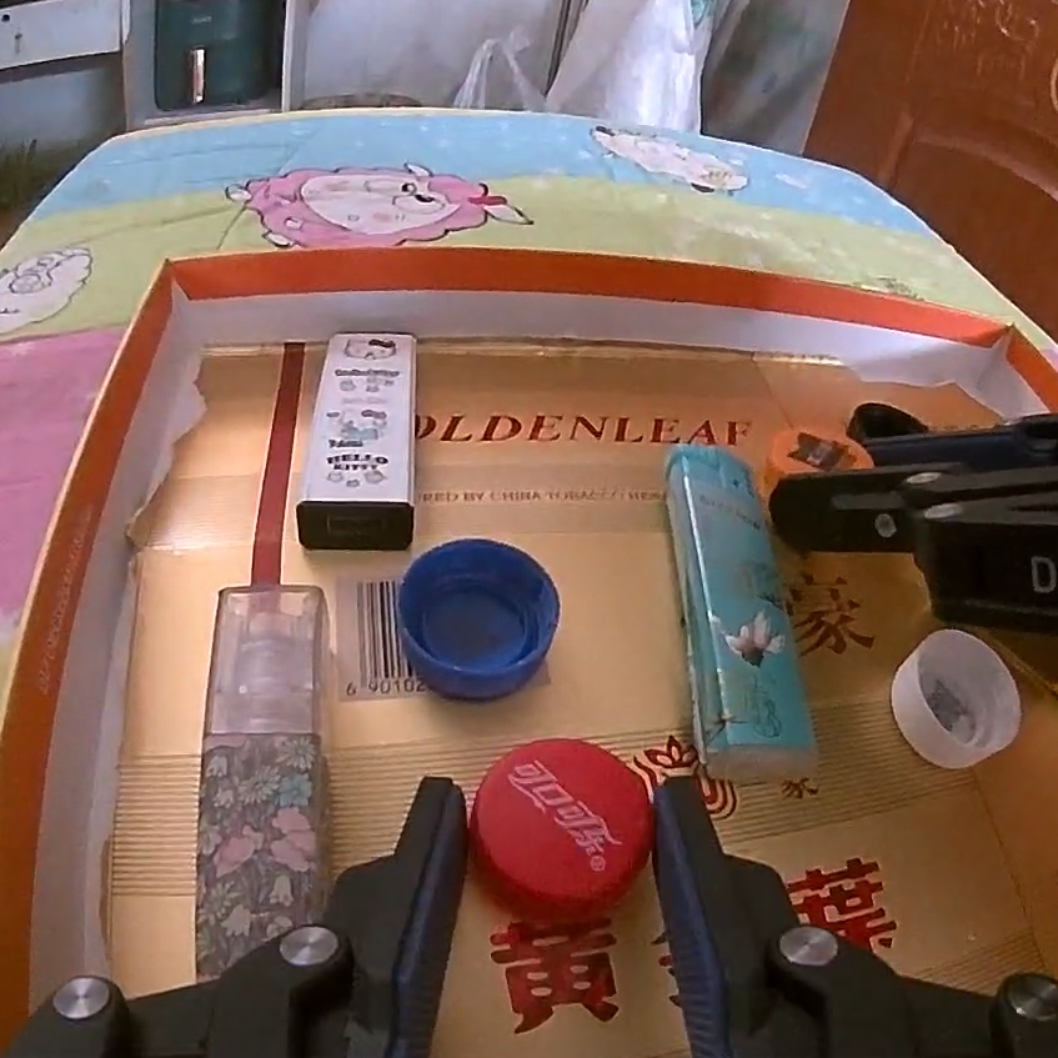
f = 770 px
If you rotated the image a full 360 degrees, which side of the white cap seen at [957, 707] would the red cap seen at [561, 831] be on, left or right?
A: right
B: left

B

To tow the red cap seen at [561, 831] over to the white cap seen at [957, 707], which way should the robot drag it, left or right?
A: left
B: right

B

